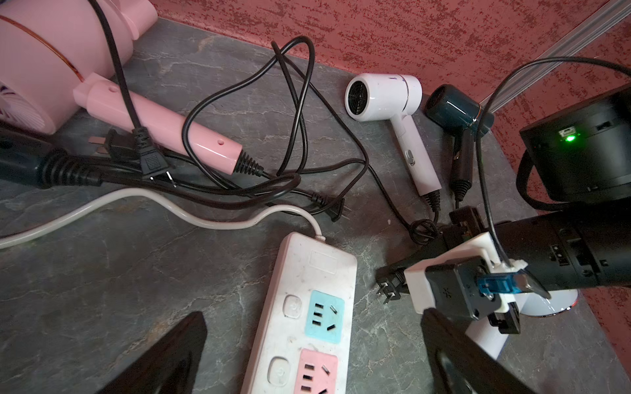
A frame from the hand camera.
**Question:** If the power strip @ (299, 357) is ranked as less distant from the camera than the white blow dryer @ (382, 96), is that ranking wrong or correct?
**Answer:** Correct.

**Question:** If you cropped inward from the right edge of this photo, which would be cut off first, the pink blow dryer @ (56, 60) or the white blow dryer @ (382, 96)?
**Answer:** The white blow dryer.

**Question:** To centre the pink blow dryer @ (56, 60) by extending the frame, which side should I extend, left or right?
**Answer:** Left.

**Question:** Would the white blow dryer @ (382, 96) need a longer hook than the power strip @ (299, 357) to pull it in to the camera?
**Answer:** Yes.

